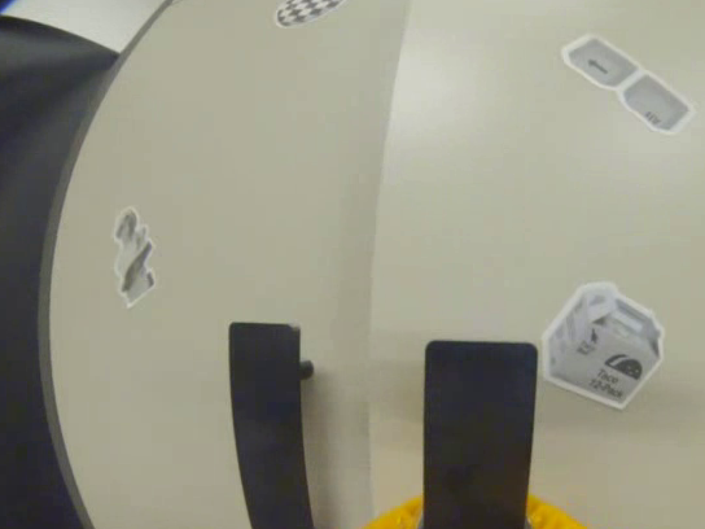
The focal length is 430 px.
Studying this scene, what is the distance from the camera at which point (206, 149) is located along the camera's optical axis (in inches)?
7.55

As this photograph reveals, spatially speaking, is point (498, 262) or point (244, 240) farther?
point (244, 240)

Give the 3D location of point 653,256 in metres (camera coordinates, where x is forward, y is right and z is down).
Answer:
(0.112, 0.098, -0.008)

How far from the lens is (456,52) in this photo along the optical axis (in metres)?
0.15

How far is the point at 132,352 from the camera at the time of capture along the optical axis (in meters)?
0.19

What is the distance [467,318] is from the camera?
0.13 metres

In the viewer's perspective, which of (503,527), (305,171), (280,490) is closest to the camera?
(503,527)

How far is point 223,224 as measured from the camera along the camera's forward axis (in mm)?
180

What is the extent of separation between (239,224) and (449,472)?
138 mm

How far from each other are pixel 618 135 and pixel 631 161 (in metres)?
0.01

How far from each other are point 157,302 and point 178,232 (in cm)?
3.8

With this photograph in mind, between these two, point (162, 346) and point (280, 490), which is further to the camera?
point (162, 346)

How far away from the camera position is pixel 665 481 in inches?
3.77

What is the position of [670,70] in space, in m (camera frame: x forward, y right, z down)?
(0.121, 0.121, -0.105)

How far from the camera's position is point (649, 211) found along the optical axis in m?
0.12

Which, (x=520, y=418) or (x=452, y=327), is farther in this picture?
(x=452, y=327)

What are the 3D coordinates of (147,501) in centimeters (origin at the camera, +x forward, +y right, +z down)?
(17.0, -12.2, 12.9)

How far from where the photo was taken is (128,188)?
0.21 m

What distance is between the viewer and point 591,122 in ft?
0.41

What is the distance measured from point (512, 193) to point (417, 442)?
3.95 inches

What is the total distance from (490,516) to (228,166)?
186 millimetres

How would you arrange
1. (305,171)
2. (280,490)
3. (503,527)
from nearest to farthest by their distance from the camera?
(503,527), (280,490), (305,171)
